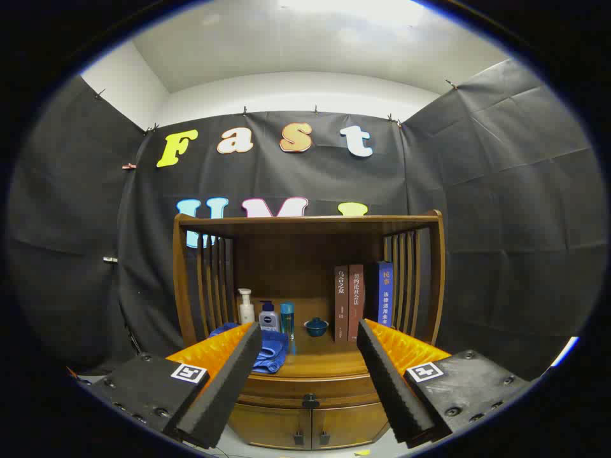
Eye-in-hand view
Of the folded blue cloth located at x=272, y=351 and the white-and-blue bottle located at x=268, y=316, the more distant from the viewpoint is the white-and-blue bottle.
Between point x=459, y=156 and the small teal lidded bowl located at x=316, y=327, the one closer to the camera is the small teal lidded bowl located at x=316, y=327.
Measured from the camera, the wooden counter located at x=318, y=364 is 389 millimeters away.
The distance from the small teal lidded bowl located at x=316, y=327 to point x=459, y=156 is 1172 millimeters.
